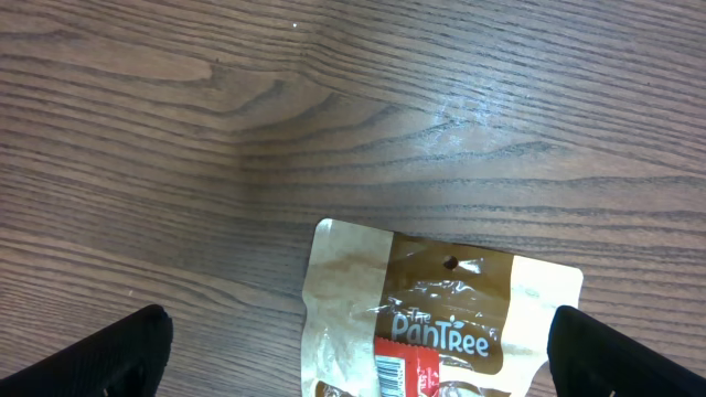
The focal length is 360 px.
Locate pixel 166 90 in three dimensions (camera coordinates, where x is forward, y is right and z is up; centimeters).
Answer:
(19.4, -10.3, 5.9)

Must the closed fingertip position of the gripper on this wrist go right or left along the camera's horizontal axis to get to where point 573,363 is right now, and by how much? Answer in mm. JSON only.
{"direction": "right", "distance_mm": 49}

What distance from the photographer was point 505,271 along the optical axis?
0.652 ft

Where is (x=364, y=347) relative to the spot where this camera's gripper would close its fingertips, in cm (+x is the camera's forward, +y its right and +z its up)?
(9.7, 0.6, -4.6)

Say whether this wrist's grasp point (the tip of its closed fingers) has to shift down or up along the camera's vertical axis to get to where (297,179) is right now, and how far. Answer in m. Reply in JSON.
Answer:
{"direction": "up", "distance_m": 0.045}

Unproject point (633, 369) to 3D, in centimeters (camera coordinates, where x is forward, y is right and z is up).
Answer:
(6.4, 5.0, -3.1)

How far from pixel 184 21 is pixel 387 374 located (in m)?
0.212

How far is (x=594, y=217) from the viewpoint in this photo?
197 mm

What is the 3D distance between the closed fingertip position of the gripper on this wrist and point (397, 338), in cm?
10.3

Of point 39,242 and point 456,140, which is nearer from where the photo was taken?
point 456,140

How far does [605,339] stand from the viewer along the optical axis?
0.072m

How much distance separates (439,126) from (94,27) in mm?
191

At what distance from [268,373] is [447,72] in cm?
21.0

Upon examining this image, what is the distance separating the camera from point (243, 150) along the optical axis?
0.198m

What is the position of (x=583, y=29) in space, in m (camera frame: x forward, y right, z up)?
(0.177, 0.114, 0.085)

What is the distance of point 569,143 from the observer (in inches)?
7.46

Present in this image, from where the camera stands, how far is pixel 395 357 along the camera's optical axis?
0.603ft

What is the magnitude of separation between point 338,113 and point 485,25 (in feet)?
0.284

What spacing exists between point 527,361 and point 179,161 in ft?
0.729

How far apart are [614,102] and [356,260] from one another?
0.522 ft

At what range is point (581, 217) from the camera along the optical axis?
0.648ft

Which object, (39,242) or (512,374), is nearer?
(512,374)

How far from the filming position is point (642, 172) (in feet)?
0.625

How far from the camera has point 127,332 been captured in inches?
3.06
